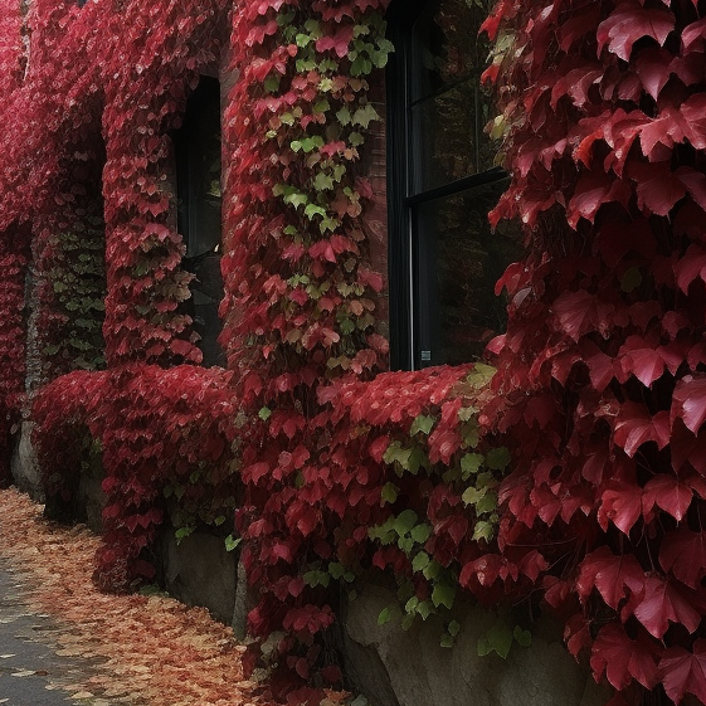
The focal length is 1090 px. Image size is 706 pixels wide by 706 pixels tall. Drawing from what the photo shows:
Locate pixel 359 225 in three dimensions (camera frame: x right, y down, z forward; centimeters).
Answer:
(3, -64, 547)

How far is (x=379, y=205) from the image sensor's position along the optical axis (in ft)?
18.1

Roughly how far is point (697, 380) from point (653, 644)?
76 centimetres

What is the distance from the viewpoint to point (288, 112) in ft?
17.9

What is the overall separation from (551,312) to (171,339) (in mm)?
5638

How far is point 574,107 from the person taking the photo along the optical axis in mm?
3245

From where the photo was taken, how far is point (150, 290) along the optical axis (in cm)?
871

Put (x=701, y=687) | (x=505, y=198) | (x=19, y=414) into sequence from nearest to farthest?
1. (x=701, y=687)
2. (x=505, y=198)
3. (x=19, y=414)

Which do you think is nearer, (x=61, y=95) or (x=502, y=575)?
(x=502, y=575)

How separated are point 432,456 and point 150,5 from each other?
5361 millimetres

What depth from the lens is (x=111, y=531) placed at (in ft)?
28.9

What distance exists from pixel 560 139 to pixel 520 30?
0.48m

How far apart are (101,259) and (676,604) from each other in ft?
35.2

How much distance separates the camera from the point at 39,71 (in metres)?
12.4

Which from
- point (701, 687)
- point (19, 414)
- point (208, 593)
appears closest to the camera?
point (701, 687)

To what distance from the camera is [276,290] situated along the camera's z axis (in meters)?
5.51

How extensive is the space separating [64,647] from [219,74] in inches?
160

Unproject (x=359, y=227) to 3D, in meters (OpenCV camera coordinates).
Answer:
(0.03, -0.63, 5.47)

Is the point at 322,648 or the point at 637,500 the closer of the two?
the point at 637,500

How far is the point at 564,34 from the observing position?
319cm

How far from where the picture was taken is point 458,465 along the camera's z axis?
161 inches

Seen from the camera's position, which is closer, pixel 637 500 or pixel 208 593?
pixel 637 500

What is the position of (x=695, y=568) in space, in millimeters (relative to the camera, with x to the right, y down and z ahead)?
(907, 570, 2916)
